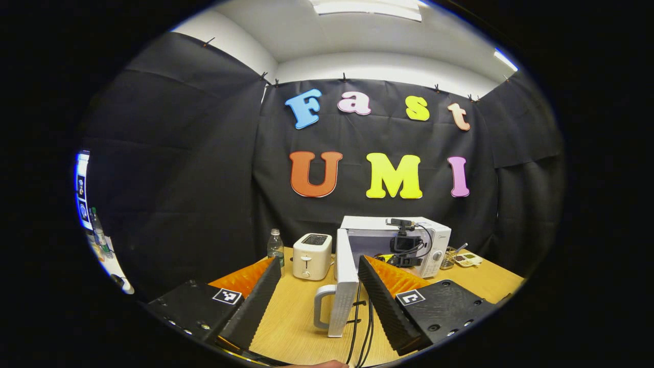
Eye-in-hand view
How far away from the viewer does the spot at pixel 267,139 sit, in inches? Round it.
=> 40 in
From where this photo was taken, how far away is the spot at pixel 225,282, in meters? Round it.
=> 0.08 m
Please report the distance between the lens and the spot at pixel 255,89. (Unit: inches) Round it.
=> 37 in
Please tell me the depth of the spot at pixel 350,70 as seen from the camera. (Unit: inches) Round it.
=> 51 in
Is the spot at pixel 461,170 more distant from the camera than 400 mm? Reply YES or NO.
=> YES
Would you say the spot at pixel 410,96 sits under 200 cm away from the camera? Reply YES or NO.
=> YES
